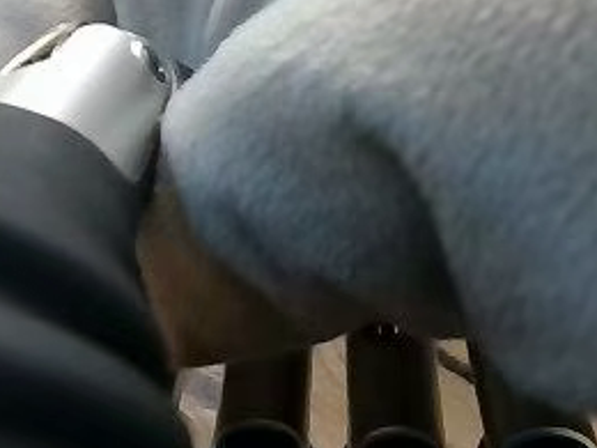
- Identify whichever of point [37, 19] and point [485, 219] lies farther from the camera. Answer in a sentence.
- Of the two, point [37, 19] and point [485, 219], the farther is point [37, 19].
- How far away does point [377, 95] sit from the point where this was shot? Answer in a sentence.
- The distance from the camera to point [377, 95] is 6.1 cm.
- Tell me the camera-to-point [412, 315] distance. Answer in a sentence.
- In this image, the depth of point [412, 315] is roughly 7.2 cm.
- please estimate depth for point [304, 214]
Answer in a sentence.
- Point [304, 214] lies at roughly 6.9 cm from the camera.
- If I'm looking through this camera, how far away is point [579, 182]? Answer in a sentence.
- The camera sees point [579, 182] at a depth of 5.7 cm.
